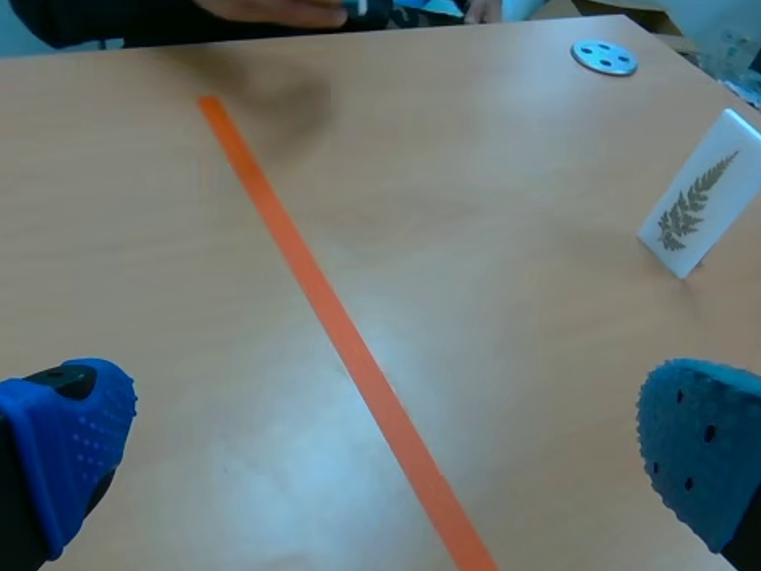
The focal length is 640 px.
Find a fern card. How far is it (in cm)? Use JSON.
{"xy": [711, 192], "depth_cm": 45.8}
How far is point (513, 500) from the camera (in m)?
0.35
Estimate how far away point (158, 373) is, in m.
0.37
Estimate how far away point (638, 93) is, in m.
0.67
